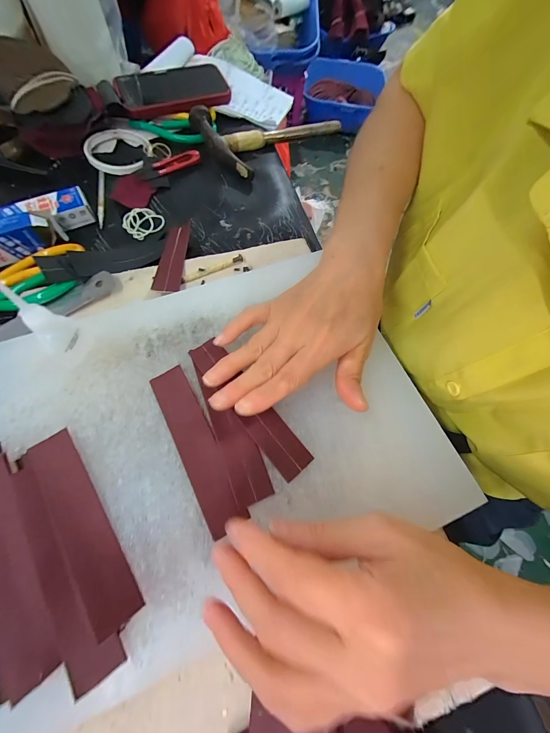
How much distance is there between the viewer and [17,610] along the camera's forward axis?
0.163 meters

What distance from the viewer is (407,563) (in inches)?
5.02

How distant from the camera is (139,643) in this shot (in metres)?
0.165

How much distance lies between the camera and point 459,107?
210 millimetres

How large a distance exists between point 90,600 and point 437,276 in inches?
12.69

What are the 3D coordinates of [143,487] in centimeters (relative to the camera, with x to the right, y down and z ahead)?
(-9.1, 8.4, 19.8)

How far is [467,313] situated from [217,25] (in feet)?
6.309

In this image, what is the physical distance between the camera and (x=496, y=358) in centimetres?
20.1

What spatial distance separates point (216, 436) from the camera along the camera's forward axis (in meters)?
0.212

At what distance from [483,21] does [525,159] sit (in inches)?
3.44

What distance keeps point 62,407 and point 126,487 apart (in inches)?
3.18

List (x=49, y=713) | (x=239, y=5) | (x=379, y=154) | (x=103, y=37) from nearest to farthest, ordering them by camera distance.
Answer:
(x=49, y=713)
(x=379, y=154)
(x=103, y=37)
(x=239, y=5)

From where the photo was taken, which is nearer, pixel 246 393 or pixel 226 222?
pixel 246 393

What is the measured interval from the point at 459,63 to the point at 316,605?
33.1 centimetres

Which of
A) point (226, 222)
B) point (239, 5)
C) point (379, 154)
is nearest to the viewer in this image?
point (379, 154)

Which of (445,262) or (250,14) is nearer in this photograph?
(445,262)

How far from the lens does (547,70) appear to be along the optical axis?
157 millimetres

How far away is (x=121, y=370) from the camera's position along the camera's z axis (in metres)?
0.233

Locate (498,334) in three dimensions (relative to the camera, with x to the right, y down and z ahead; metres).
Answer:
(0.154, -0.022, 0.199)

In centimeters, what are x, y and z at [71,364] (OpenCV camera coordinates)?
(-16.4, -0.1, 23.2)

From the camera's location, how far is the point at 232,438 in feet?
0.698

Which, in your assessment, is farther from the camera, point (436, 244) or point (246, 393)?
point (436, 244)
